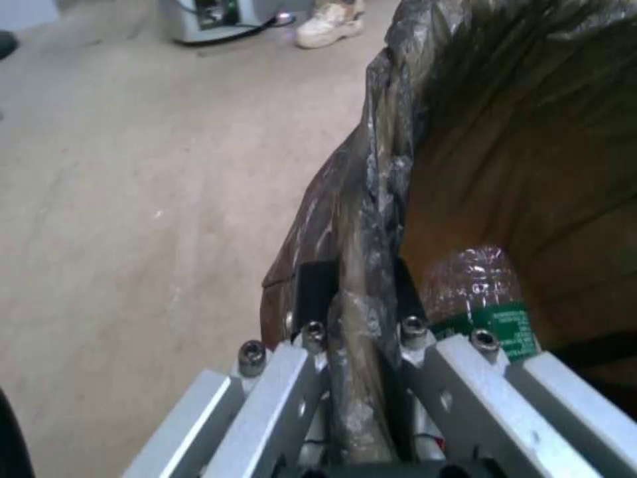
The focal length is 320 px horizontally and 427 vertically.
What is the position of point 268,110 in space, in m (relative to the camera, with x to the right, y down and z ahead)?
(-0.161, -0.314, 1.056)

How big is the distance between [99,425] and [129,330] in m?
0.136

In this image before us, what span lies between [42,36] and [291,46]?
4.452 ft

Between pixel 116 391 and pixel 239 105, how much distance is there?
75.8cm

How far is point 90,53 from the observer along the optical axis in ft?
4.822

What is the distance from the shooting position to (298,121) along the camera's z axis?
100.6 centimetres

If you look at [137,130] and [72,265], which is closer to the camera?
[72,265]

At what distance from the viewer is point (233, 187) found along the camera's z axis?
2.767 feet

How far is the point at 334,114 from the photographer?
3.321ft

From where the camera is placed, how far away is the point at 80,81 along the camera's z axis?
1308mm

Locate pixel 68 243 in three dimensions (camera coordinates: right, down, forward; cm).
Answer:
(-59.9, 0.6, 77.4)

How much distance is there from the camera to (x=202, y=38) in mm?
1378

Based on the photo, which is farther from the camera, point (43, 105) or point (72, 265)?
point (43, 105)

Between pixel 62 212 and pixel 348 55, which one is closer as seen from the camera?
pixel 62 212

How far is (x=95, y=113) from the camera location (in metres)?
1.135

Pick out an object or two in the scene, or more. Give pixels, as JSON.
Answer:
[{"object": "bottle", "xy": [485, 299]}]

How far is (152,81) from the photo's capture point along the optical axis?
1.247 m

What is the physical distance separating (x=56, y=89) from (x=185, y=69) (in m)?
0.512
